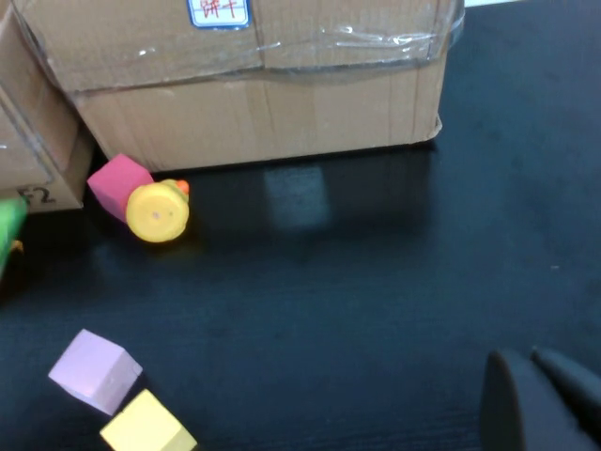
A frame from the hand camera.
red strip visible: N
